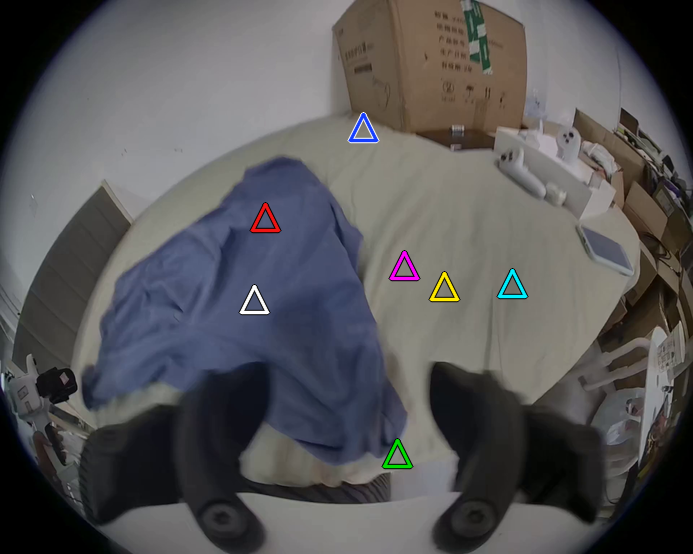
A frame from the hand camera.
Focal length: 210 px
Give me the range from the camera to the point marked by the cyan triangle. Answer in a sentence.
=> That's 0.173 meters.
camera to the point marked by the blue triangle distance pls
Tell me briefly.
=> 0.563 meters.
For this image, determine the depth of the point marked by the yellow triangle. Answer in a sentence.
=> It's roughly 0.187 meters from the lens.
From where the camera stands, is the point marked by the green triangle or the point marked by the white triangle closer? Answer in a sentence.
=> The point marked by the green triangle is nearer the lens.
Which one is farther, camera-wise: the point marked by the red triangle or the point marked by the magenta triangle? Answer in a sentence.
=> The more distant is the point marked by the red triangle.
